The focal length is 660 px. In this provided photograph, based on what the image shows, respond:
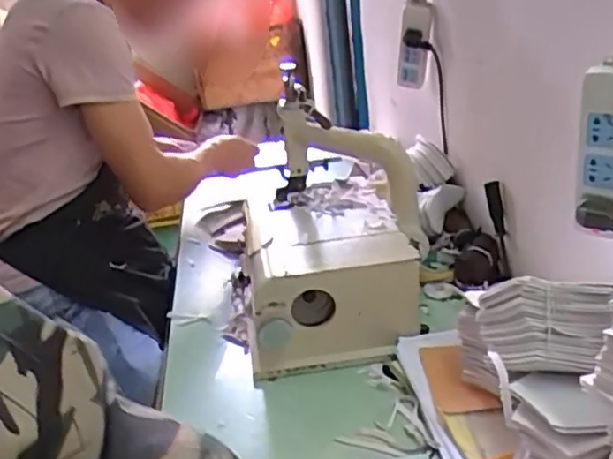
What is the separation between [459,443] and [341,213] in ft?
1.287

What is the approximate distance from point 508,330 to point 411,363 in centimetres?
20.4

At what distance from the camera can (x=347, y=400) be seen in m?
0.829

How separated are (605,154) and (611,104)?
0.061 meters

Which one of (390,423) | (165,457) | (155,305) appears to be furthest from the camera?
(155,305)

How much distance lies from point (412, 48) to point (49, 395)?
0.988 meters

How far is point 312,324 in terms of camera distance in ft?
2.891

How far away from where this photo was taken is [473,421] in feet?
2.327

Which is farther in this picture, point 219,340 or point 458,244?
point 458,244

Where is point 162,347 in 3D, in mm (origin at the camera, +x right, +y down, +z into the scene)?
(-224, 183, 1019)

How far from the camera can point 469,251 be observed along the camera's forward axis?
1.042 metres

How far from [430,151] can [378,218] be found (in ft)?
0.912

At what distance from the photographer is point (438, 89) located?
4.135 ft

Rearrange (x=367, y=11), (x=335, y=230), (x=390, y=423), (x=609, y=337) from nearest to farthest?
1. (x=609, y=337)
2. (x=390, y=423)
3. (x=335, y=230)
4. (x=367, y=11)

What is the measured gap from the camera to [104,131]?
3.301 ft

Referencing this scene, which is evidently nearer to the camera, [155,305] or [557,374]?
[557,374]

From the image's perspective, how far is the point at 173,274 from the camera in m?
1.197

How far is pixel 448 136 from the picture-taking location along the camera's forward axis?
1380mm

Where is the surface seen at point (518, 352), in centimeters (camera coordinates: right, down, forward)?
(20.6, 12.0, 64.2)

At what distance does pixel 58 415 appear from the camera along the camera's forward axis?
32.0cm

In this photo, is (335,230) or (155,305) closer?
(335,230)

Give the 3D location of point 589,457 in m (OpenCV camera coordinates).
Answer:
(0.246, 0.199, 0.573)

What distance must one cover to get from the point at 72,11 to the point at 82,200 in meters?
0.293
